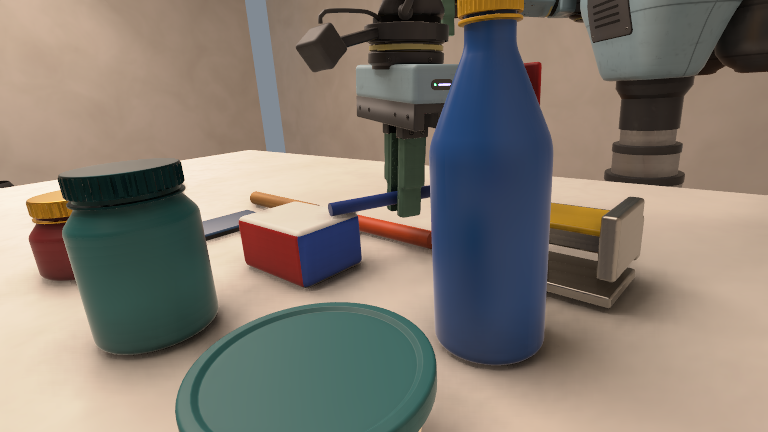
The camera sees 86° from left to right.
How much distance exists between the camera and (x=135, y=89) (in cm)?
373.9

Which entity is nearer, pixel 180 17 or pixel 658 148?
pixel 658 148

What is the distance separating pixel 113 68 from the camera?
3.596 m

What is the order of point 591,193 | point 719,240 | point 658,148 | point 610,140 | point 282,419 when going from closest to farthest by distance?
point 282,419 → point 719,240 → point 591,193 → point 658,148 → point 610,140

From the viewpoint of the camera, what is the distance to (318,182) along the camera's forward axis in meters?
0.767

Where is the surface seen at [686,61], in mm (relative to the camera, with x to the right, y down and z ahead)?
(523, -267, 719)

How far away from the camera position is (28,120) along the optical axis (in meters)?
3.247

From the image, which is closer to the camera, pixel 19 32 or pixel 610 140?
pixel 610 140

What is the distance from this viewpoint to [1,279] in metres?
0.408

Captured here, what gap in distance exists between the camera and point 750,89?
206.4cm

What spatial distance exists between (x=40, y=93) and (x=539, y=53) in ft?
12.344

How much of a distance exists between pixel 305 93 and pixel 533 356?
15.046 feet

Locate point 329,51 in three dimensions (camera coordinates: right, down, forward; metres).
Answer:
(-0.038, -0.115, 0.291)

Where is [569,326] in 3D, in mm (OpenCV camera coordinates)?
(119, 71, 267)

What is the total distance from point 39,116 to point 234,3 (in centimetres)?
207.2

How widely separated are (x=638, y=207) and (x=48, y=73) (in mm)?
4277

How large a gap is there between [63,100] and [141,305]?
4.100 m

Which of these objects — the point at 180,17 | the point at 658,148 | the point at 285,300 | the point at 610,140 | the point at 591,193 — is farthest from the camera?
the point at 180,17

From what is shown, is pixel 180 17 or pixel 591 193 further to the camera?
pixel 180 17

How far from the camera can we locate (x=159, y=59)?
3841mm

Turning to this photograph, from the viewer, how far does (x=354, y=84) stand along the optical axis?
3.956m

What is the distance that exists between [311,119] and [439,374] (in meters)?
4.538

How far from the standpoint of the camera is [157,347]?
266 millimetres
